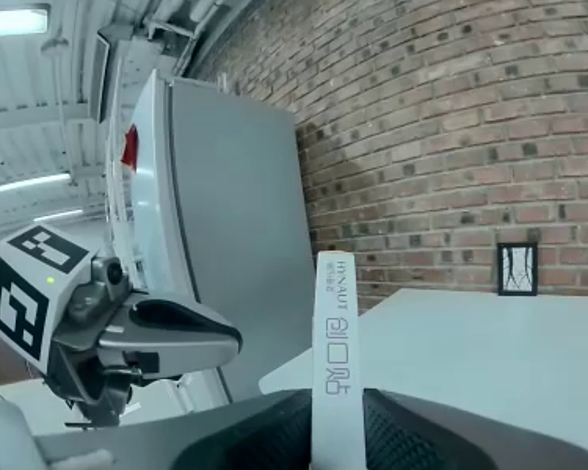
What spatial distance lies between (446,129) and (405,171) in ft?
0.613

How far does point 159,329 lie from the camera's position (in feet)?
0.527

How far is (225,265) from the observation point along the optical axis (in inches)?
28.99

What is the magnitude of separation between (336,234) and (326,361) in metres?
0.902

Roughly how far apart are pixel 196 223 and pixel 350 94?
2.358 ft

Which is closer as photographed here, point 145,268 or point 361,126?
point 361,126

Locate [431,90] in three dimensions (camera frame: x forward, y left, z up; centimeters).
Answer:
(62.9, -40.7, 47.9)

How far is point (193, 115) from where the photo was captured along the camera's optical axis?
0.707m

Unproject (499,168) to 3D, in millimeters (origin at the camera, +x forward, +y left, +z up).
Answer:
(512, -556, 214)

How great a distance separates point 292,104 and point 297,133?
6.09 inches

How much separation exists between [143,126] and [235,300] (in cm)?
62.8

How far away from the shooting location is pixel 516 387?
7.49 inches

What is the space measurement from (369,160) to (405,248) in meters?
0.345

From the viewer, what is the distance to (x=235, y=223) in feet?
2.560

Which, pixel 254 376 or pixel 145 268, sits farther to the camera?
pixel 145 268

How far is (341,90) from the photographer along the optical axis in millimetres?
885

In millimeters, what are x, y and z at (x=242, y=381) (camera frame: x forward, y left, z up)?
(705, 192, -481)

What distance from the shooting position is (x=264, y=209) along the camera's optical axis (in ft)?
2.832

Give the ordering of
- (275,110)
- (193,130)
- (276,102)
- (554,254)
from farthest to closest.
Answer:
(276,102), (275,110), (193,130), (554,254)

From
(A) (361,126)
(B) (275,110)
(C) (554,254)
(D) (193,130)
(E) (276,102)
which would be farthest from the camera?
(E) (276,102)

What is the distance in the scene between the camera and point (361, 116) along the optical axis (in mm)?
833

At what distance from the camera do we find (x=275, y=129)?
3.054ft
